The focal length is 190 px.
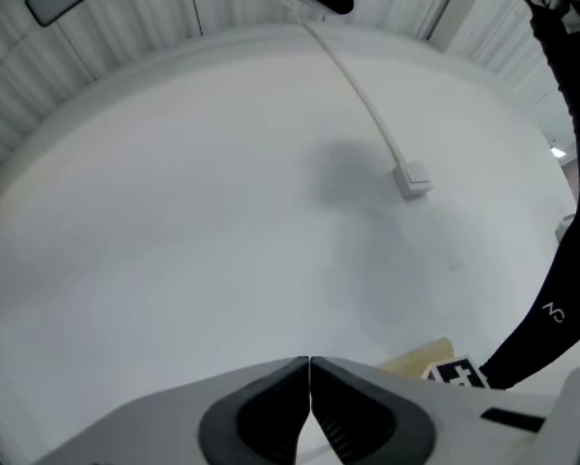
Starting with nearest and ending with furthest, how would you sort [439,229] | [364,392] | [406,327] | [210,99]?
[364,392] < [406,327] < [439,229] < [210,99]

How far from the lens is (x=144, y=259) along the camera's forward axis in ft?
1.30

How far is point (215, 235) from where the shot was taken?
420mm

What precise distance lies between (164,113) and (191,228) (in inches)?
17.33

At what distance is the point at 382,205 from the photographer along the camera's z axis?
459 mm

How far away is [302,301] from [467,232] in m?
0.54

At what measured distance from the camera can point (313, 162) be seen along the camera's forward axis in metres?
0.49

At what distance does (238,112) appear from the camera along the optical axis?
539 millimetres

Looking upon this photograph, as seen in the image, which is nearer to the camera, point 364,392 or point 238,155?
point 364,392

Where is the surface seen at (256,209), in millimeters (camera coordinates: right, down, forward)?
(-75, -53, 442)

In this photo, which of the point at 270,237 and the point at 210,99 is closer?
the point at 270,237

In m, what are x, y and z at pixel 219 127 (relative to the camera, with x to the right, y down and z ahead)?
(-0.200, -0.300, 0.518)

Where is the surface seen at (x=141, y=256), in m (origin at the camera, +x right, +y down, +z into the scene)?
(-0.350, 0.046, 0.400)

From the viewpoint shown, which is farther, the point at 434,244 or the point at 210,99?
the point at 210,99

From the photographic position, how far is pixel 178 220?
1.405 ft

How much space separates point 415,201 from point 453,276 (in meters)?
0.23

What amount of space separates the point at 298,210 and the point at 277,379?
0.40 meters

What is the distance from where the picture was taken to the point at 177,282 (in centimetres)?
38.5

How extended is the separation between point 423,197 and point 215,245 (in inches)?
21.83

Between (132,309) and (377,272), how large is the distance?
1.880 feet

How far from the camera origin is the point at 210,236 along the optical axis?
41.9 centimetres

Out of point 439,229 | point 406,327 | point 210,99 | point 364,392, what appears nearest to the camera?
point 364,392

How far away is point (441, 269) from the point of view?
0.41 meters
